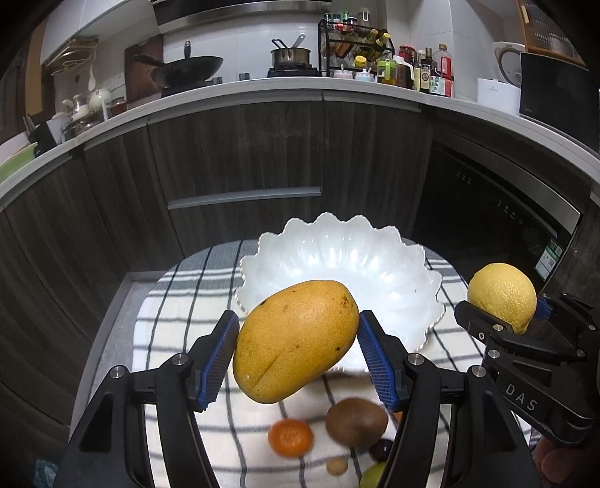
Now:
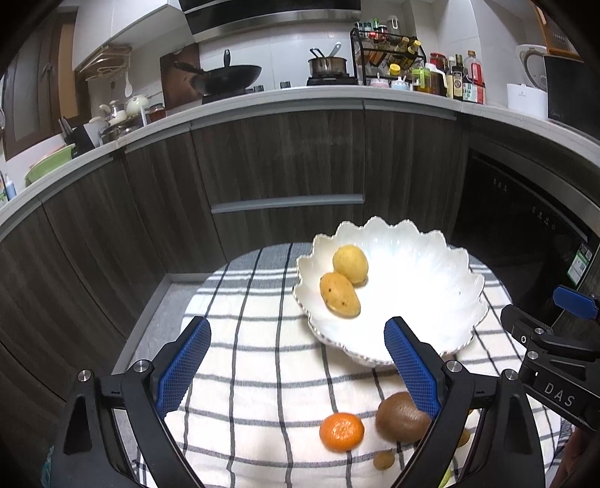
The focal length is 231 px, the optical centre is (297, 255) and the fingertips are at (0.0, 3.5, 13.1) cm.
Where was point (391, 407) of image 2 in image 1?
[341, 412]
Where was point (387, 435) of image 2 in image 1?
[339, 441]
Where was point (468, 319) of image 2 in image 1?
[424, 318]
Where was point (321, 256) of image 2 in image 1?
[267, 255]
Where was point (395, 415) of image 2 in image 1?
[346, 421]
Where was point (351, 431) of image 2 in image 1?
[298, 438]
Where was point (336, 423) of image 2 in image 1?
[282, 431]
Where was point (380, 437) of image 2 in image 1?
[332, 443]
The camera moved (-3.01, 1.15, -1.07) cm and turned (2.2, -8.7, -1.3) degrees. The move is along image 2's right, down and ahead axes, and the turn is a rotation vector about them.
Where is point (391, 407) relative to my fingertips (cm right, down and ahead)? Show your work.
Same point in image 1: (341, 412)
Lens distortion: too large to triangulate
Depth by eye: about 17.9 cm
Right of the camera: about 9.3 cm
Down from the camera: about 15.1 cm
From the fingertips = (right, down, depth) - fingertips = (9.3, 15.1, 17.9) - (0.0, 3.5, 13.1) = (9.3, 11.6, 4.8) cm
Between the fingers? no
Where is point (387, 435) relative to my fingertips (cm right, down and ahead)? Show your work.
Same point in image 1: (339, 441)
Lens distortion: large, but it mostly cancels out here
Without the rotation = (339, 441) rotated by (-2.2, 8.7, 1.3) degrees = (374, 465)
Parallax in y = 465 - 435 = 30 px
Pixels from centre = 465 - 255 = 210 px
Depth = (focal length * move down - pixels from centre * move ahead) / parallax = (231 * 1.15 - 210 * (-1.07)) / 30 = (265.65 - (-224.7)) / 30 = 490.35 / 30 = 16.3 cm
Right of the camera: about 8.9 cm
Down from the camera: about 17.8 cm
From the fingertips = (right, down, depth) - fingertips = (8.9, 17.8, 16.3) - (0.0, 3.5, 13.1) = (8.9, 14.3, 3.2) cm
Between the fingers? no
